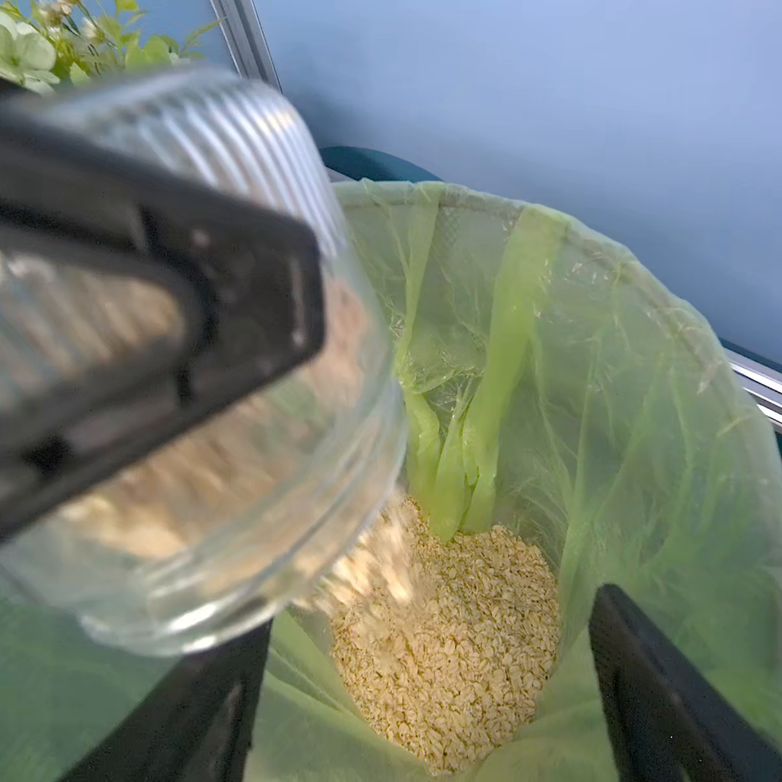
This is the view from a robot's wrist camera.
sideways and up-down fingertip shift to the green bag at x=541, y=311 - 6.3 centimeters right, then 0.8 centimeters up
